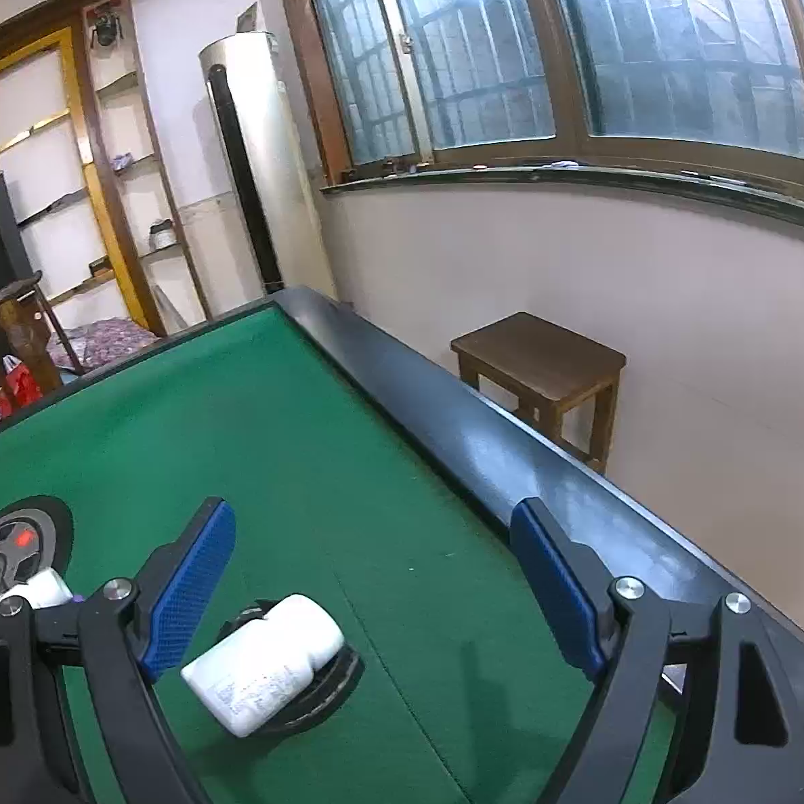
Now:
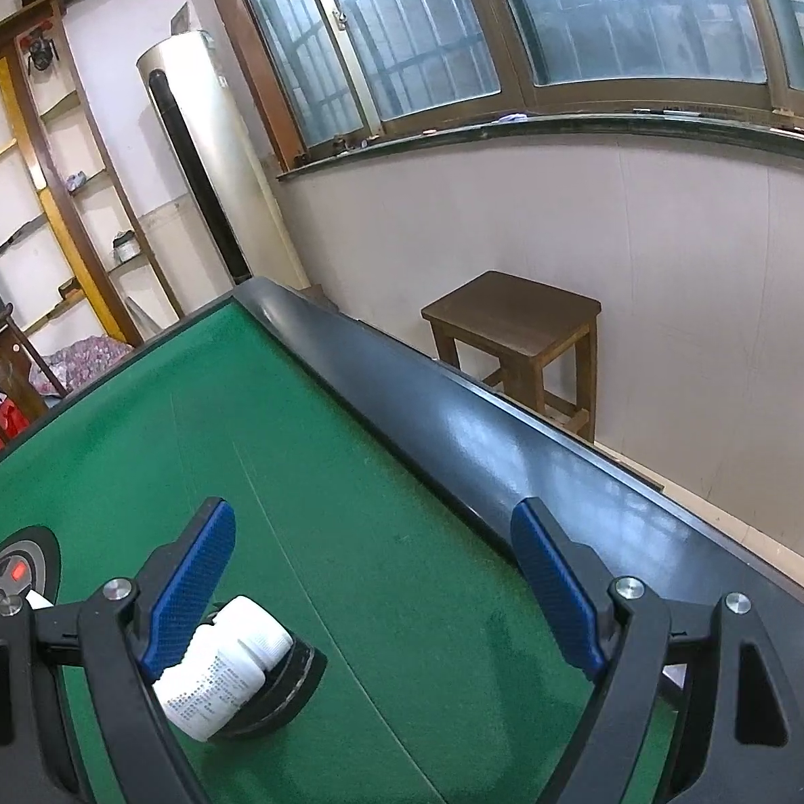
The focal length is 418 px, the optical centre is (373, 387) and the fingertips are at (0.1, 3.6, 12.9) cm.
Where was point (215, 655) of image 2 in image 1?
[269, 650]
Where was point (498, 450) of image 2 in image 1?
[517, 477]
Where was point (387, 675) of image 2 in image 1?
[424, 683]
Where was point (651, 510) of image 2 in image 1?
[660, 548]
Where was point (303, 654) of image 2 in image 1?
[349, 656]
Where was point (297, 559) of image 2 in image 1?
[338, 563]
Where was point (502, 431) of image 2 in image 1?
[522, 459]
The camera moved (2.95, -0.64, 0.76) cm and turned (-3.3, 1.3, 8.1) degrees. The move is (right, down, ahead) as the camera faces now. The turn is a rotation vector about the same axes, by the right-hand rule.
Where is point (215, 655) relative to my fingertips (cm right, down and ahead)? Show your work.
Match in image 1: (269, 650)
Lens distortion: too large to triangulate
Depth: about 11.4 cm
Right of the camera: about -5.4 cm
Down from the camera: about 9.2 cm
Offset = (right, down, depth) - fingertips = (-5.4, 9.2, 11.4) - (0.1, 3.6, 12.9) = (-5.5, 5.6, -1.5) cm
Between the fingers? no
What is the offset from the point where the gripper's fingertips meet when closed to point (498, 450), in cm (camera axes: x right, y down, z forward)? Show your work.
Match in image 1: (517, 477)
Lens distortion: too large to triangulate
Depth: about 21.2 cm
Right of the camera: about 6.6 cm
Down from the camera: about 3.3 cm
Offset = (right, down, depth) - fingertips = (6.6, 3.3, 21.2) - (0.1, 3.6, 12.9) = (6.5, -0.3, 8.3) cm
Between the fingers? no
